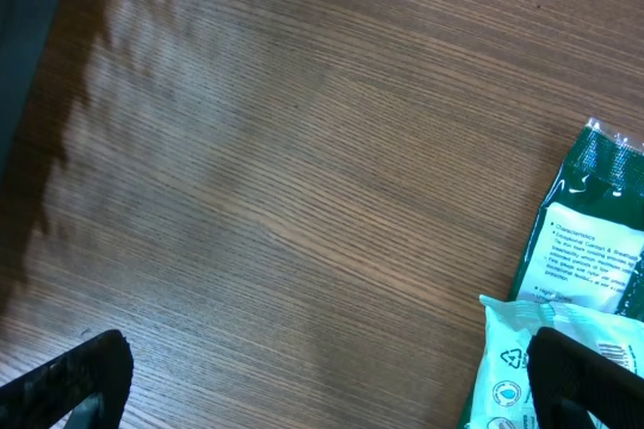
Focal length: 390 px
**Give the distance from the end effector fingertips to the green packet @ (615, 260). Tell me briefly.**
I'd put it at 18.2 cm.

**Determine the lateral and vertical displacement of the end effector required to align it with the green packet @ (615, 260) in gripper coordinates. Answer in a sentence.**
Move the gripper 14.8 cm to the right and 3.7 cm down.

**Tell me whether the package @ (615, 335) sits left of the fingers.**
No

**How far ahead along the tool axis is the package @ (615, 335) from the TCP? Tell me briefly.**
It's 7.2 cm.

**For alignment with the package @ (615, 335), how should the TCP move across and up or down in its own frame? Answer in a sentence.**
It's 13.9 cm to the right and 6.3 cm down in the gripper's frame.

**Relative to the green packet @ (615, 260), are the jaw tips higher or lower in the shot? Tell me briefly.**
In the shot, the jaw tips appear lower than the green packet @ (615, 260).

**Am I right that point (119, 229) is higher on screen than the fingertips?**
Yes.

